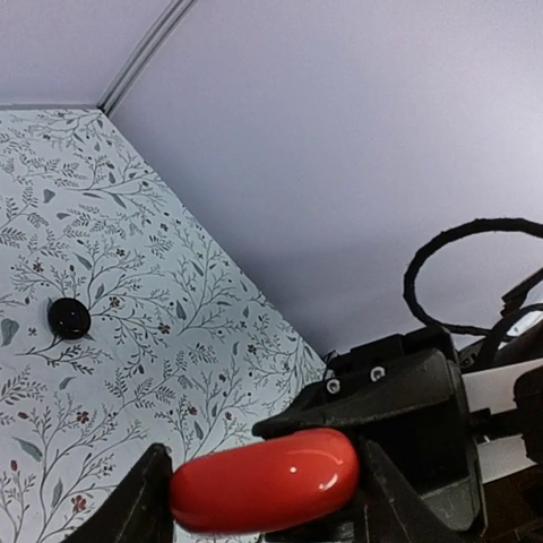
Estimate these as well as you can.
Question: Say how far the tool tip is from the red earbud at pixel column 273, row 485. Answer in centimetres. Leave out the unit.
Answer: 2.6

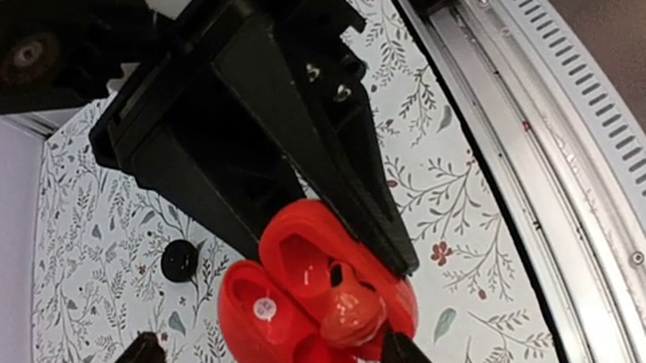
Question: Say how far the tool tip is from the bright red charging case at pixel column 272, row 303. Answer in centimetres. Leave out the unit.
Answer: 1.7

